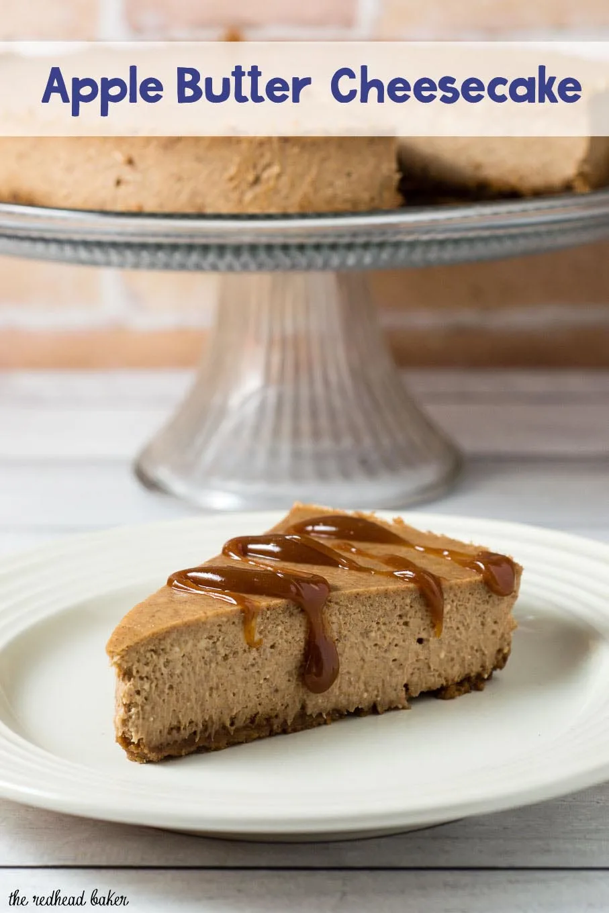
<question>what depth is the slice of cheesecake near column 307, row 633 at
Measure in centimeters. Use a full sentence.</question>
<answer>The slice of cheesecake near column 307, row 633 appears at a camera distance of 53.6 cm.</answer>
<question>The graham cracker crust near column 289, row 728: more than 30 cm from the lens or not? Return a boolean.</question>
<answer>true</answer>
<question>Give me the range from the camera to the cake stand pedestal base near column 297, row 406. Measure in centimeters. Use a full sentence.</question>
<answer>Looking through the camera, the cake stand pedestal base near column 297, row 406 is about 77.5 cm away.</answer>
<question>From where this photo was taken, how far away is pixel column 375, row 144? Measure in centimeters. Tell me briefly.</question>
<answer>Pixel column 375, row 144 sits 67.6 cm from the camera.</answer>
